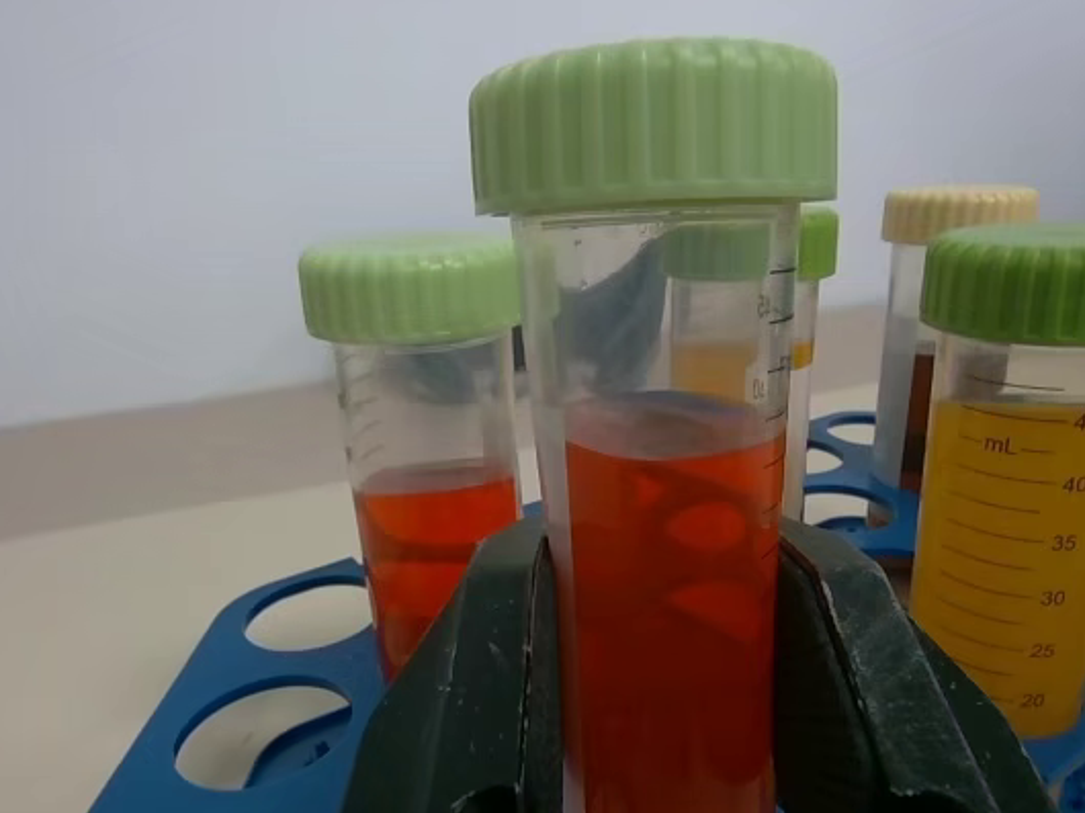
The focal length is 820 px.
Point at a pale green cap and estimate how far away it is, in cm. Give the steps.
Position in the image: (439, 285)
Edge pixels: (405, 238), (414, 343)
Apparent size = √((414 - 405)² + (343 - 238)²) = 105 px
Real size ≈ 1.6 cm
Distance = focal length × real size / apparent size = 820 × 1.6 / 105 = 12.5 cm
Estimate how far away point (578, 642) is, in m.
0.082
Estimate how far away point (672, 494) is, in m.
0.073
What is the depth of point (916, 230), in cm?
19.2
